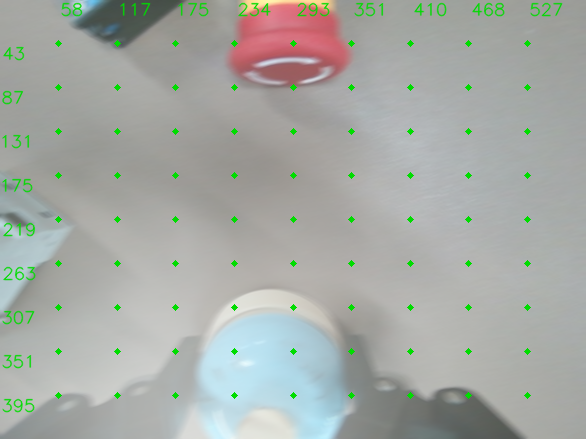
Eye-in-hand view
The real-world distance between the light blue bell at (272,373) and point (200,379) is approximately 3 cm.
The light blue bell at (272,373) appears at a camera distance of 12 cm.
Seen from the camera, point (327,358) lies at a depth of 13 cm.
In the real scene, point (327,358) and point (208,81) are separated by 11 cm, point to point.
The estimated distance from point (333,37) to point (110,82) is 9 cm.
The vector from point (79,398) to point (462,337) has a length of 14 cm.
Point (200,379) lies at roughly 13 cm from the camera.
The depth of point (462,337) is 15 cm.
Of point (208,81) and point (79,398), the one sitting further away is point (208,81).
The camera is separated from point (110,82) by 13 cm.
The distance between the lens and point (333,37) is 10 cm.
